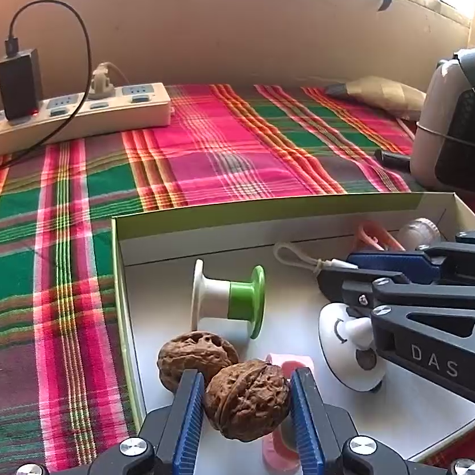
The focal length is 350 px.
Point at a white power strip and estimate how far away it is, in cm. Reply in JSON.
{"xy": [136, 105], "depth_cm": 28.9}
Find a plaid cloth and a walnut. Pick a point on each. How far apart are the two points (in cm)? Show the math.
Plaid cloth: at (3, 369), depth ≈ 13.8 cm
Walnut: at (246, 399), depth ≈ 10.4 cm
Offset across the image ≈ 11.8 cm
Depth offset = 13.8 − 10.4 = 3.4 cm
Total distance = √(offset across the image² + depth offset²) = √(11.8² + 3.4²) = 12.3 cm
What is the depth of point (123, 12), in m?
0.34
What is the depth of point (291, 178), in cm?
26.9
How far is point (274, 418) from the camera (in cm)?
10.5
